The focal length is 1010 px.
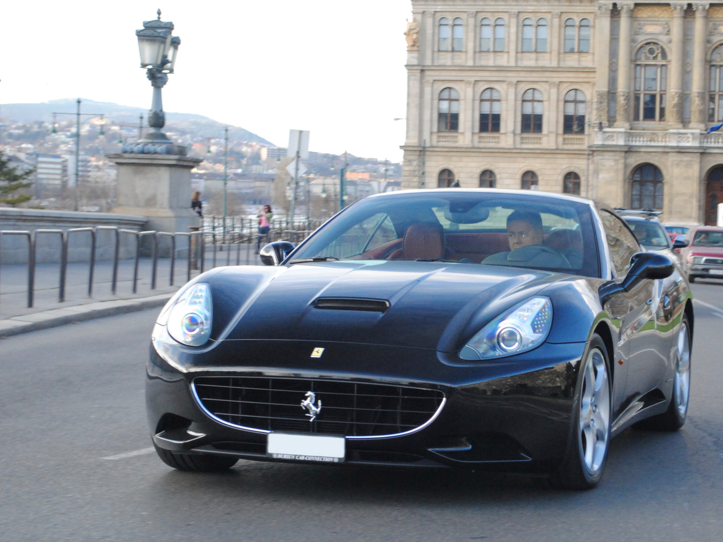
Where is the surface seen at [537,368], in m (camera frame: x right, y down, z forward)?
(0.66, 0.37, 3.81)

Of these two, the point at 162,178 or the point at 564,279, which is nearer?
the point at 564,279

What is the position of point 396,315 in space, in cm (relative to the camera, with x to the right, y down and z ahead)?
(14, 18, 398)

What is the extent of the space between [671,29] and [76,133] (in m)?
44.3

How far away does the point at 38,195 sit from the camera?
7883 cm

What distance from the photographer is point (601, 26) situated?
74.3 metres

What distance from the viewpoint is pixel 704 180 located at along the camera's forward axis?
235ft

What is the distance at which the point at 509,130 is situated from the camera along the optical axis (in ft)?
260

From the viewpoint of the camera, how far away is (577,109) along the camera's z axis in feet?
260

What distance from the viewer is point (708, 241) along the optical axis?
28391mm

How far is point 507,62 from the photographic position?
261 feet

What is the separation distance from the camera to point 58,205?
76.9 meters

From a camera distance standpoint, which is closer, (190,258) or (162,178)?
(190,258)

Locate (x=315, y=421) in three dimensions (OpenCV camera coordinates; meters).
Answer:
(-0.17, 0.56, 3.78)

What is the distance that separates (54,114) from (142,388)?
157 feet

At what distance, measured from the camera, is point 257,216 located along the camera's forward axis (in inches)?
1530

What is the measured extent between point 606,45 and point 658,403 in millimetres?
72774

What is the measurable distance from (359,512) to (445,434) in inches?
18.1

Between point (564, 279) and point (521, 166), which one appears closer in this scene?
point (564, 279)

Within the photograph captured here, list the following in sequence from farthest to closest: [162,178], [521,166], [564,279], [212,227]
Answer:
[521,166]
[212,227]
[162,178]
[564,279]

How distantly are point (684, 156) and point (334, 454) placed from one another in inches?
2842

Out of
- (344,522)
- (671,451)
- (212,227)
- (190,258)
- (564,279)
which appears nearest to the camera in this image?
(344,522)

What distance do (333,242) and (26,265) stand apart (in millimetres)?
10606
